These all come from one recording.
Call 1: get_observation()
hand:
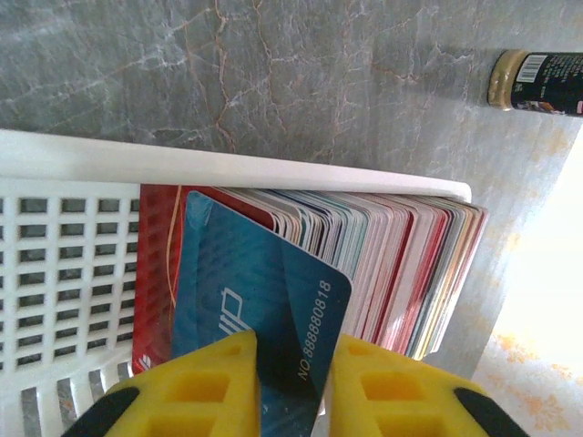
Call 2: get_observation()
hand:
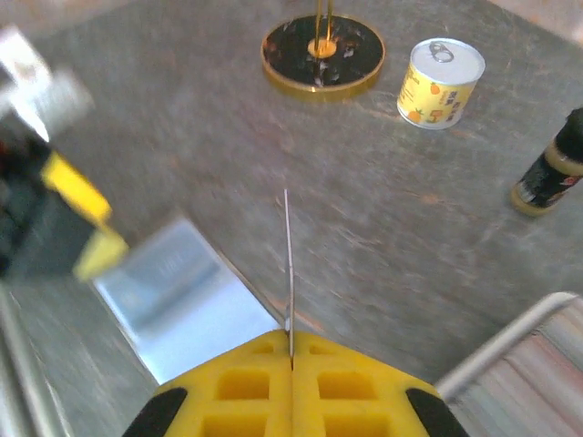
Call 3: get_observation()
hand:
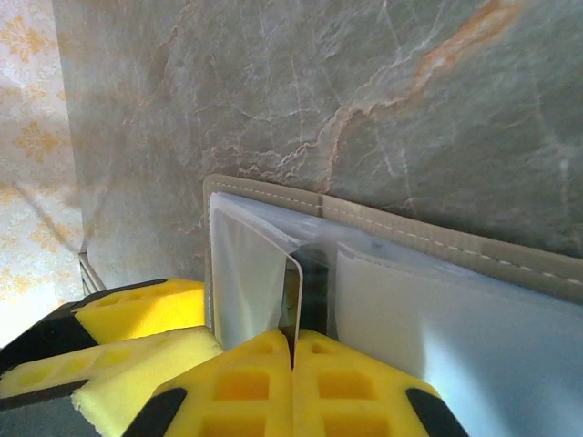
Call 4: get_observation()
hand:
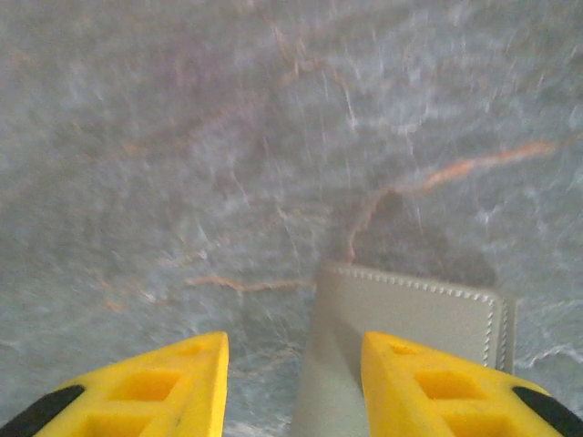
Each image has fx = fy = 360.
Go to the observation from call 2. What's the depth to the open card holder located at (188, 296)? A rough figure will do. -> About 30 cm from the camera.
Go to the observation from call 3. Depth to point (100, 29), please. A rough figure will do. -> Point (100, 29) sits about 26 cm away.
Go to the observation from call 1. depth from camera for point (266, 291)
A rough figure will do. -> Somewhere near 8 cm.
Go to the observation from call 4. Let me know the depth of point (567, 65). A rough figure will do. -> 16 cm or so.
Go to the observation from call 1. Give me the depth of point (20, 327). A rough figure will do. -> It's 10 cm away.
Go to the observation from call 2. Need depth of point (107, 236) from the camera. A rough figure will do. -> The camera is 23 cm from point (107, 236).
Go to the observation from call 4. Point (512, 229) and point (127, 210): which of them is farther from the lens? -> Point (127, 210) is further.
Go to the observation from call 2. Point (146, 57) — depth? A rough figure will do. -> 47 cm from the camera.
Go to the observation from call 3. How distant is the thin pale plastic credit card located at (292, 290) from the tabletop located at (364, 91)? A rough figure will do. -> Approximately 5 cm.
